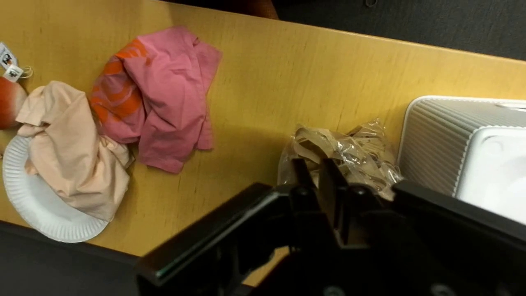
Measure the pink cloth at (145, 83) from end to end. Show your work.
Actual size ≈ 16.9 cm
Edge pixels: (110, 59), (211, 127)
Size in pixels = √((211 − 110)² + (127 − 59)²) = 122 px
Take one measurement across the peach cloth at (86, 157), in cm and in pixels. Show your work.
Actual size ≈ 21.1 cm
Edge pixels: (22, 105), (126, 189)
Size in pixels = √((126 − 22)² + (189 − 105)²) = 134 px
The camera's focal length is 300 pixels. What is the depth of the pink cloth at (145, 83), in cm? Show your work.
Distance = focal length × actual size ÷ size in pixels = 300 × 16.9 ÷ 122 = 41.6 cm
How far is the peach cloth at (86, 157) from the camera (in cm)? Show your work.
Distance = focal length × actual size ÷ size in pixels = 300 × 21.1 ÷ 134 = 47.2 cm
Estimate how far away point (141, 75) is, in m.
0.41
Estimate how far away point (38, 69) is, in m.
0.51
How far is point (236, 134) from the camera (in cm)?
48.5
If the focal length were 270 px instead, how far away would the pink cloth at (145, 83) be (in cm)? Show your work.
Distance = focal length × actual size ÷ size in pixels = 270 × 16.9 ÷ 122 = 37.4 cm
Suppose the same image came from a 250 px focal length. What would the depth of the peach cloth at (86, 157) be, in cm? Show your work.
Distance = focal length × actual size ÷ size in pixels = 250 × 21.1 ÷ 134 = 39.4 cm
